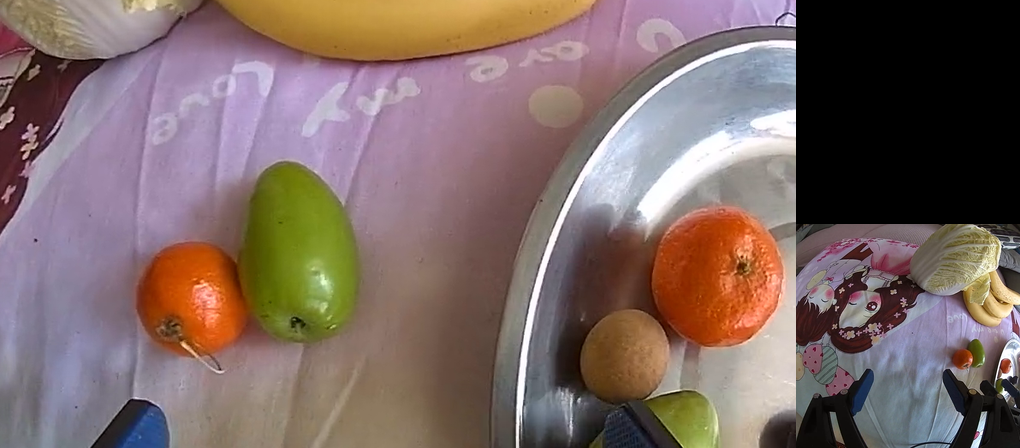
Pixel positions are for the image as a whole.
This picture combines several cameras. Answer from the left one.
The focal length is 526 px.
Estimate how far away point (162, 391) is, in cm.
17.1
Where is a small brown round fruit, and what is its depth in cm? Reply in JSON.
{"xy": [624, 355], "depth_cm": 13.0}
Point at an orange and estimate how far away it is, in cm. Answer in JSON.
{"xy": [193, 301], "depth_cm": 15.0}
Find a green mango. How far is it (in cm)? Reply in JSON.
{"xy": [297, 264], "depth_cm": 14.6}
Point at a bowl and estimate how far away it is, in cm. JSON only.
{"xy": [552, 246], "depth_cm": 13.0}
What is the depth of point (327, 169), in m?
0.185
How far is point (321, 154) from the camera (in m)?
0.188
